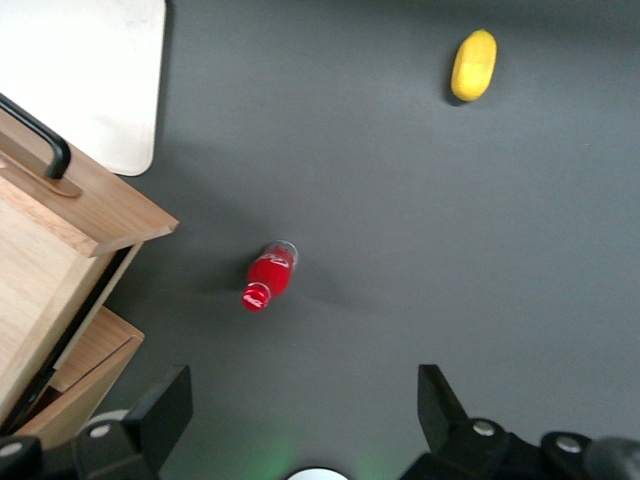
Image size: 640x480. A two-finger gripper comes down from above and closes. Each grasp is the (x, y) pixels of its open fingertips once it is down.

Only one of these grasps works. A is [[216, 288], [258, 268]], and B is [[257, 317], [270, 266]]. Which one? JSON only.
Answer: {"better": "B", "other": "slips"}

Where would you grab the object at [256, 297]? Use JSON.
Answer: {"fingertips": [[240, 280], [278, 300]]}

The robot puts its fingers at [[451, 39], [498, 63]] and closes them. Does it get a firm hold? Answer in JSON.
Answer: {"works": true}

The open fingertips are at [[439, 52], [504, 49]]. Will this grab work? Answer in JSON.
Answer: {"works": true}

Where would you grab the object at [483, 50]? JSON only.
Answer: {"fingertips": [[444, 61], [495, 73]]}

